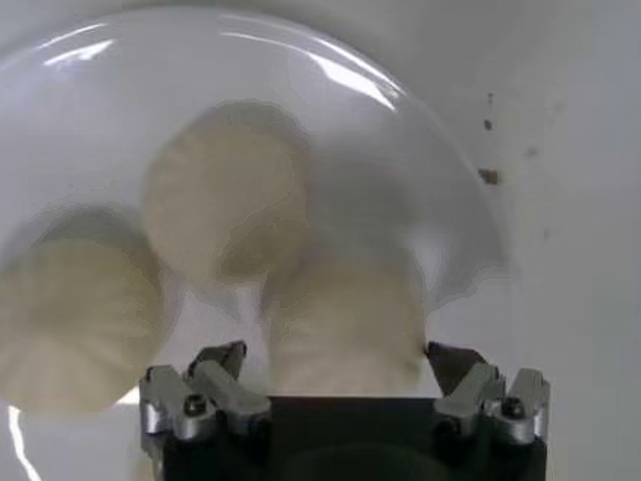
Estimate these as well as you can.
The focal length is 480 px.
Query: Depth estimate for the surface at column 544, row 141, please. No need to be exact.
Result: 11 in.
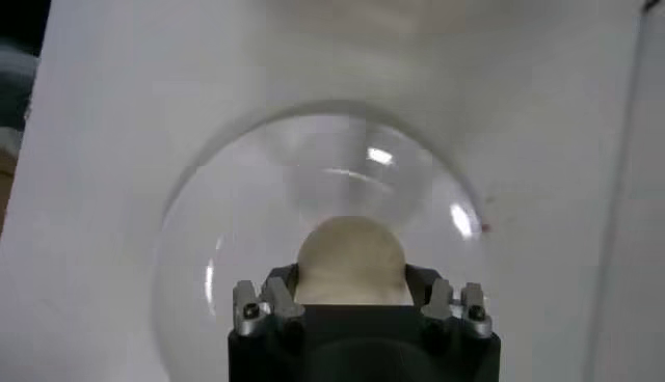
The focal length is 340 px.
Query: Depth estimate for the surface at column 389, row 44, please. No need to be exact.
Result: 14 in.
